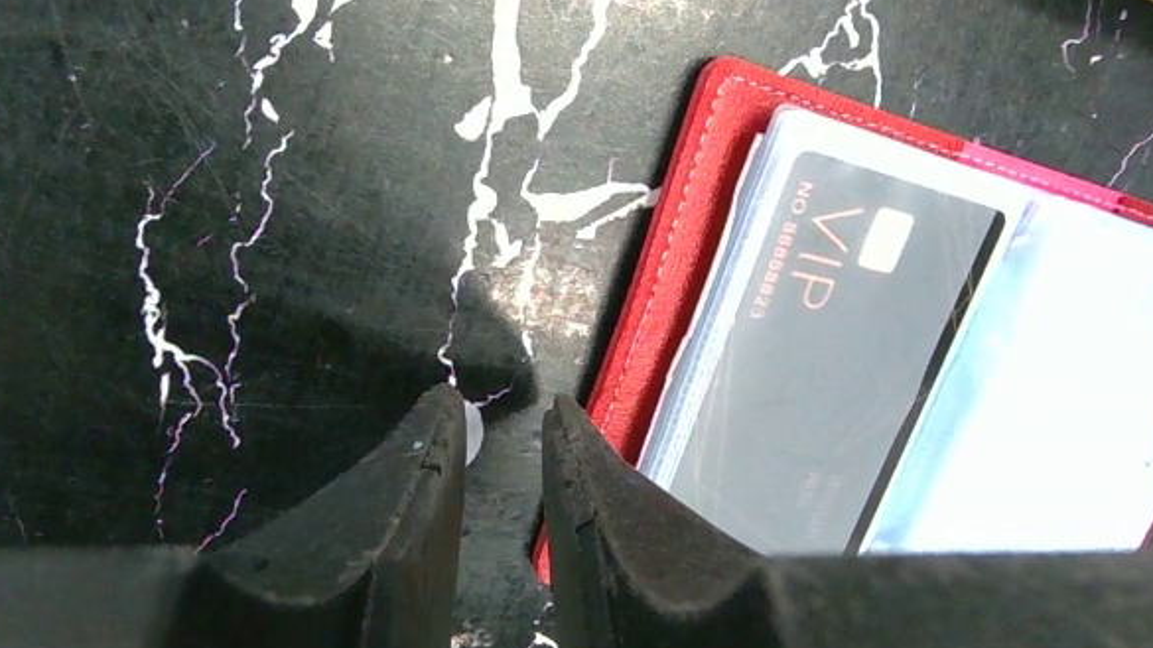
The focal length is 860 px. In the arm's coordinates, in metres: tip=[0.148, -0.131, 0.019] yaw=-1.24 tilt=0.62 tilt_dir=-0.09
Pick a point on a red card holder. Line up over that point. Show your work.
Red card holder: at (740, 93)
Spot straight below the gripper: (490, 394)
Gap right in the image ≈ 0.042 m
Gap up in the image ≈ 0.053 m
Image right, in the arm's axes = (cos(yaw), sin(yaw)) = (cos(-1.24), sin(-1.24)) = (0.325, -0.946)
Image up, in the arm's axes = (-sin(yaw), cos(yaw)) = (0.946, 0.325)
Move = gap right * image right + gap up * image up = 0.042 * (0.325, -0.946) + 0.053 * (0.946, 0.325) = (0.064, -0.023) m
Goal = tip + move = (0.148, -0.131) + (0.064, -0.023) = (0.212, -0.154) m
Distance to move = sqrt(0.064^2 + (-0.023)^2) = 0.068 m
Lined up before moving (within 0.02 m)? 0.068 >= 0.02, so no
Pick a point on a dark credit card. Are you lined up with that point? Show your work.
Dark credit card: at (880, 245)
Spot straight below the gripper: (490, 394)
Gap right in the image ≈ 0.070 m
Gap up in the image ≈ 0.026 m
Image right, in the arm's axes = (cos(yaw), sin(yaw)) = (cos(-1.24), sin(-1.24)) = (0.325, -0.946)
Image up, in the arm's axes = (-sin(yaw), cos(yaw)) = (0.946, 0.325)
Move = gap right * image right + gap up * image up = 0.070 * (0.325, -0.946) + 0.026 * (0.946, 0.325) = (0.047, -0.058) m
Goal = tip + move = (0.148, -0.131) + (0.047, -0.058) = (0.195, -0.189) m
Distance to move = sqrt(0.047^2 + (-0.058)^2) = 0.075 m
Lined up (within 0.02 m)? 0.075 >= 0.02, so no
